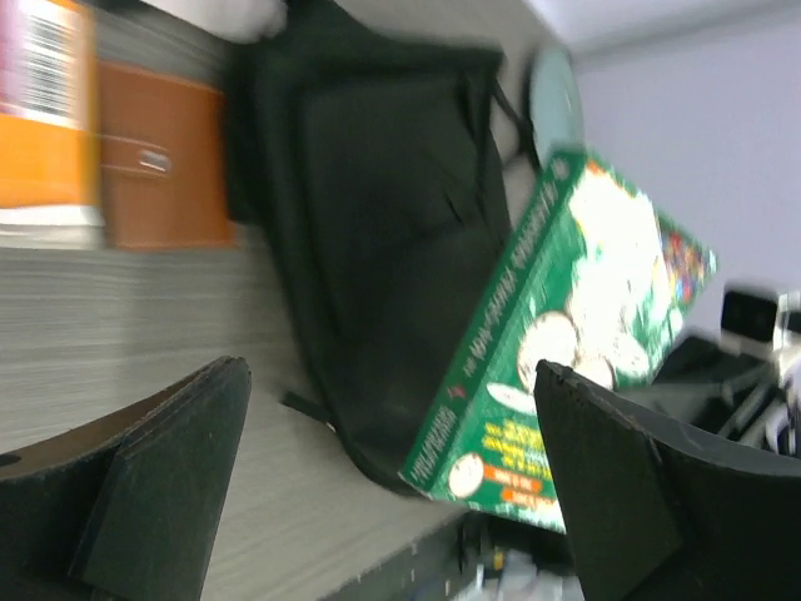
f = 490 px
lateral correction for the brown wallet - Left: 13.7 cm.
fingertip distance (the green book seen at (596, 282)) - 16.8 cm.
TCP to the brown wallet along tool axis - 18.4 cm.
